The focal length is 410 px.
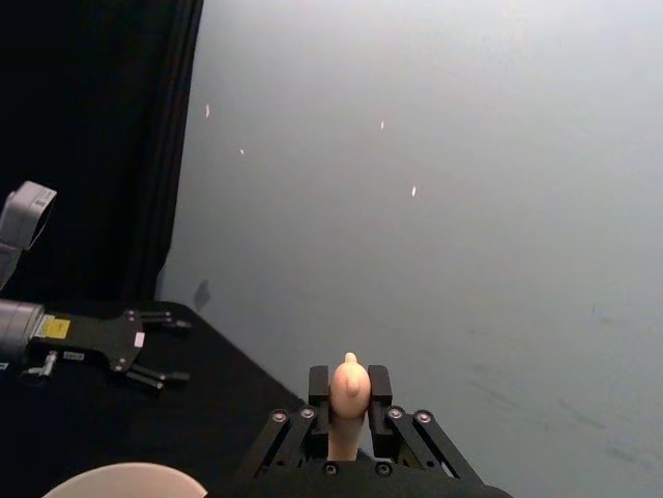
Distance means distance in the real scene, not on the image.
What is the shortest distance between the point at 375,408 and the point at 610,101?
392mm

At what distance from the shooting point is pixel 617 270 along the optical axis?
0.370 metres

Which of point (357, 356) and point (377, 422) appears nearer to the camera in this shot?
point (377, 422)

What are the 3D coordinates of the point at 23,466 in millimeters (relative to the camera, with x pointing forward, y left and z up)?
(401, 303, -215)

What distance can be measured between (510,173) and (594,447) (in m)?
0.280

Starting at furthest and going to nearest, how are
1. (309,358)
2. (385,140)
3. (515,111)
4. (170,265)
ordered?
(170,265)
(309,358)
(385,140)
(515,111)

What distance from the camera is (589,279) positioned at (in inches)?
15.19

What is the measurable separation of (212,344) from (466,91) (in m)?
0.607

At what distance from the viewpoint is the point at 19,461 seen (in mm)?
406

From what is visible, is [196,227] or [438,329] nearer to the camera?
[438,329]

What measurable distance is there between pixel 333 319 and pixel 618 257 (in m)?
0.373

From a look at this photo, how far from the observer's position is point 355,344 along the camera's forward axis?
585 millimetres

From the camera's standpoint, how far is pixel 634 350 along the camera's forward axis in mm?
359

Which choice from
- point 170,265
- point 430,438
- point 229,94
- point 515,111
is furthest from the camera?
point 170,265

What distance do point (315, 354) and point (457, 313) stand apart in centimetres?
25.4

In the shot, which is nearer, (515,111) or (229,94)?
(515,111)

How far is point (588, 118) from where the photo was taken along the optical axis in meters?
0.393

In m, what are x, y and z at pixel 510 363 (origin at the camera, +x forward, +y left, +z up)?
(0.434, -0.193, -0.122)

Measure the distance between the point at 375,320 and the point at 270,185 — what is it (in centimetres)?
33.1

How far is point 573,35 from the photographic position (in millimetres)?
406

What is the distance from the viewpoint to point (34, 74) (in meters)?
0.825

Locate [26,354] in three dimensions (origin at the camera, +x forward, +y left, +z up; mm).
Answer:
(377, 282, -98)

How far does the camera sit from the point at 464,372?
468 mm
